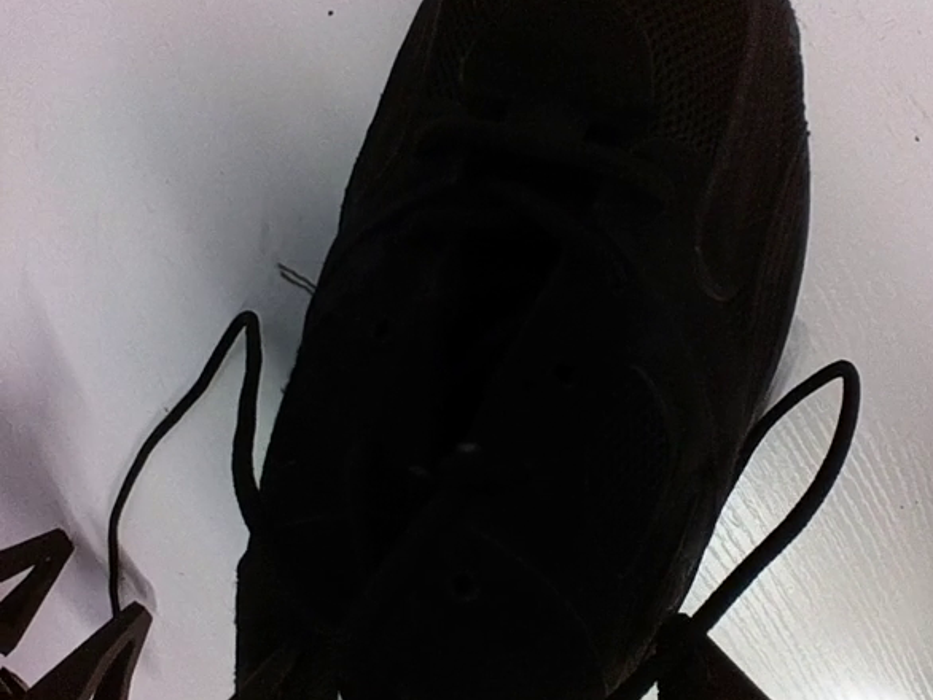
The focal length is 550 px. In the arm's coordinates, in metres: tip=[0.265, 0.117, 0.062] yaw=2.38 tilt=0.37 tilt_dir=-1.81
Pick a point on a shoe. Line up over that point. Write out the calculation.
Shoe: pixel (241, 416)
Where the gripper would land: (510, 640)
Error right in the image ≈ -0.104 m
Error up in the image ≈ 0.022 m
Image right, in the arm's axes = (cos(yaw), sin(yaw)) = (cos(2.38), sin(2.38)) = (-0.724, 0.690)
Image up, in the arm's axes = (-sin(yaw), cos(yaw)) = (-0.690, -0.724)
Move = error right × image right + error up × image up = -0.104 × (-0.724, 0.690) + 0.022 × (-0.690, -0.724) = (0.060, -0.088) m
Goal = tip + move = (0.265, 0.117) + (0.060, -0.088) = (0.325, 0.029) m
Distance to move = √(0.060² + (-0.088)²) = 0.107 m
Lined up before the move (within 0.02 m)? 0.107 ≥ 0.02, so no
